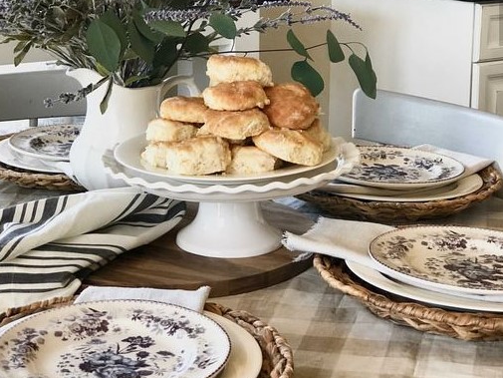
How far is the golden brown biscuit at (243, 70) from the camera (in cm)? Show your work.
Opposite edges: (206, 69), (270, 70)
Physical span ≈ 8.0 cm
Span in pixels = √((270 − 206)² + (70 − 69)²) = 64 px
Focal length ≈ 1030 px
Depth = focal length × physical span ÷ span in pixels = 1030 × 8.0 ÷ 64 = 128.8 cm
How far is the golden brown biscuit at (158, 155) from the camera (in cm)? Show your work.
Opposite edges: (142, 162), (172, 142)
Physical span ≈ 4.3 cm
Span in pixels = √((172 − 142)² + (162 − 142)²) = 36 px
Depth = focal length × physical span ÷ span in pixels = 1030 × 4.3 ÷ 36 = 123.0 cm
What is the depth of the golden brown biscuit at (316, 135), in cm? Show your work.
Opposite edges: (310, 125), (329, 147)
Physical span ≈ 3.6 cm
Span in pixels = √((329 − 310)² + (147 − 125)²) = 29 px
Depth = focal length × physical span ÷ span in pixels = 1030 × 3.6 ÷ 29 = 127.9 cm
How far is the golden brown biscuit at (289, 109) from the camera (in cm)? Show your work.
Opposite edges: (265, 110), (319, 110)
Physical span ≈ 6.6 cm
Span in pixels = 319 − 265 = 54 px
Depth = focal length × physical span ÷ span in pixels = 1030 × 6.6 ÷ 54 = 125.9 cm
